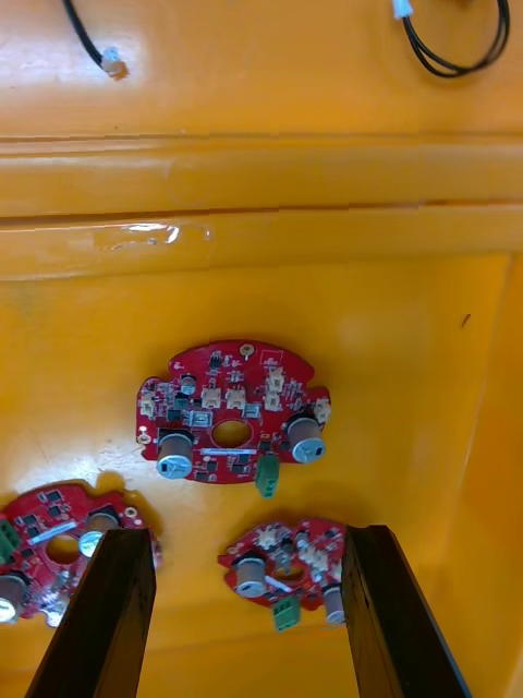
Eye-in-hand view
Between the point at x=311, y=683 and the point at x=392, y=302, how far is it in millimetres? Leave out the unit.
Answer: 242
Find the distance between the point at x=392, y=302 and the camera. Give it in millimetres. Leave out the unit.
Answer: 203
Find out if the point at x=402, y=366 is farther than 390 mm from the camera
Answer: nope
